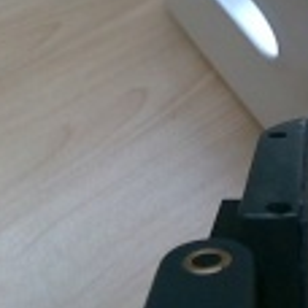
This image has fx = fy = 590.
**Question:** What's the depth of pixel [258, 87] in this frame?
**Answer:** 0.262 m or so.

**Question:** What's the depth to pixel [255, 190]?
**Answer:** Depth: 0.077 m.

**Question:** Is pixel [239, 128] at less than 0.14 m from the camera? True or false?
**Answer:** False

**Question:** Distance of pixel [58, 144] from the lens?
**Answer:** 0.318 m, roughly.

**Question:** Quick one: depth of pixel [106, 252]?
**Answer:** 0.292 m or so.

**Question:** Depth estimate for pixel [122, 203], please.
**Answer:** Somewhere near 0.300 m.

